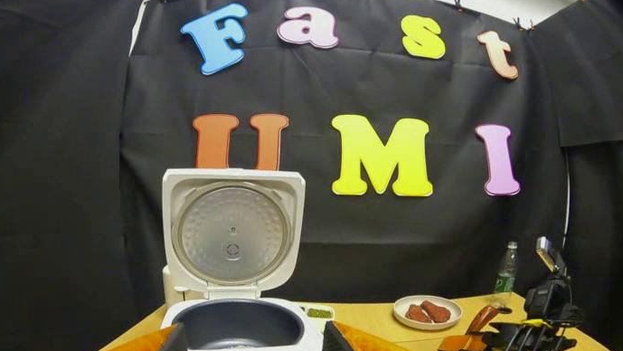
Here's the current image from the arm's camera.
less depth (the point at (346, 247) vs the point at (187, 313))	point at (187, 313)
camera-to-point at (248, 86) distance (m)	0.925
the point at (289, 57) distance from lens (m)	0.952
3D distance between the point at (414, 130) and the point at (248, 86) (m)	0.587
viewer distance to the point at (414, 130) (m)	0.943
